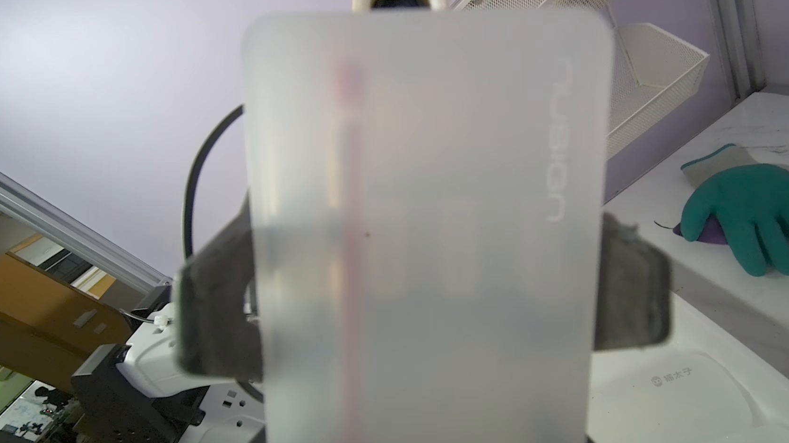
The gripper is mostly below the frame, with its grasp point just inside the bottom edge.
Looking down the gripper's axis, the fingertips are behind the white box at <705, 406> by 15 centimeters.
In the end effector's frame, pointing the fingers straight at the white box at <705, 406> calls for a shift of 28 centimeters to the right and 18 centimeters down.
